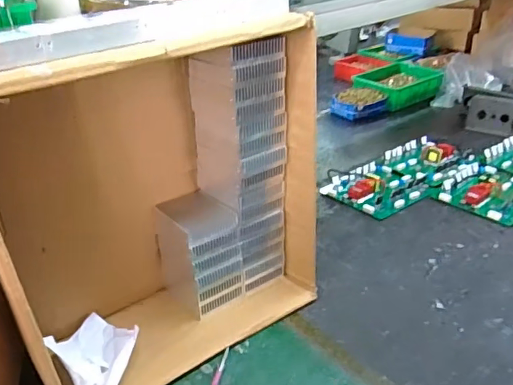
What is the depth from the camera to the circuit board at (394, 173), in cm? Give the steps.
Opposite edges: (336, 201), (467, 153)
Actual size across the line of sight ~ 31.5 cm
Size in pixels = sqrt((467 - 336)**2 + (201 - 153)**2) = 140 px
Focal length ~ 480 px
Depth = focal length * actual size / size in pixels = 480 * 31.5 / 140 = 108.0 cm
